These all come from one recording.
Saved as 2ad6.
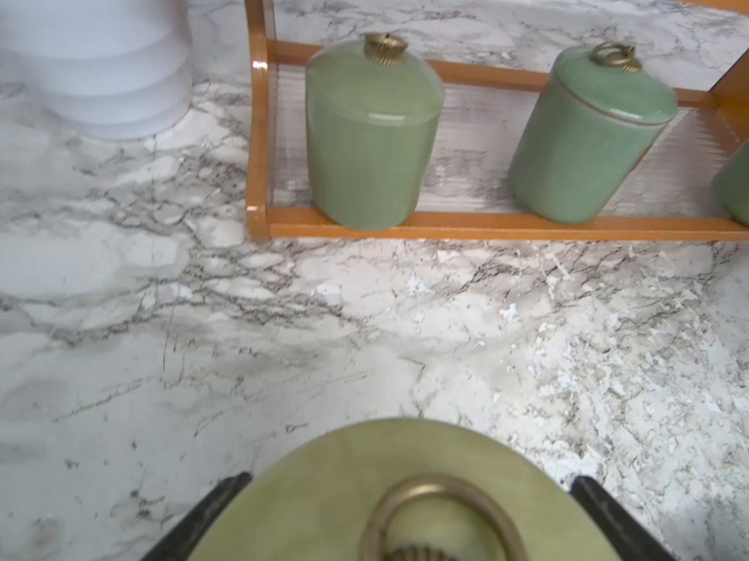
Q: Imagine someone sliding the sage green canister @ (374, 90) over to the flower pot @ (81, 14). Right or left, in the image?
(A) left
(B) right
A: (A) left
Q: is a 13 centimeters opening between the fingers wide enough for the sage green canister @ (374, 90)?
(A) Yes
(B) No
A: (A) Yes
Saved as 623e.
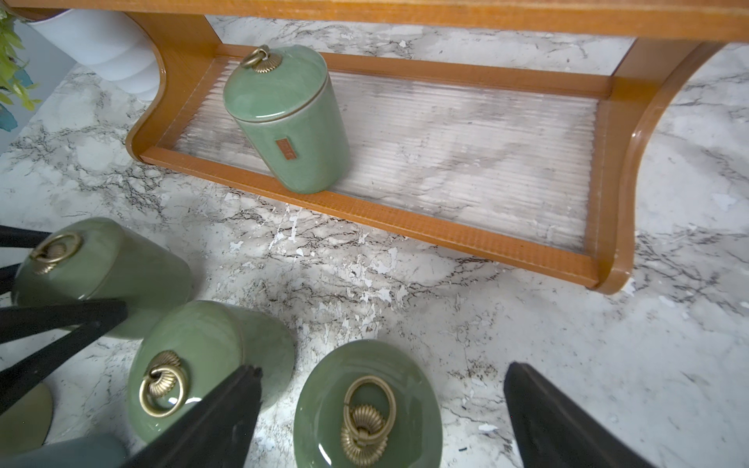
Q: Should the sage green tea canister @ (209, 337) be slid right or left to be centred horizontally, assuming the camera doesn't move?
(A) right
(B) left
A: (A) right
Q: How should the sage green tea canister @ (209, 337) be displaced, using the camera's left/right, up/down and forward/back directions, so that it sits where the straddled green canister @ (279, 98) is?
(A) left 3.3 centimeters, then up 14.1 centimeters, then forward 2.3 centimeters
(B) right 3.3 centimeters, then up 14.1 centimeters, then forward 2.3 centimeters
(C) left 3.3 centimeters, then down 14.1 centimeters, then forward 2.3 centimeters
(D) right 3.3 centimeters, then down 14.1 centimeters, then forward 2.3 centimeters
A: (B) right 3.3 centimeters, then up 14.1 centimeters, then forward 2.3 centimeters
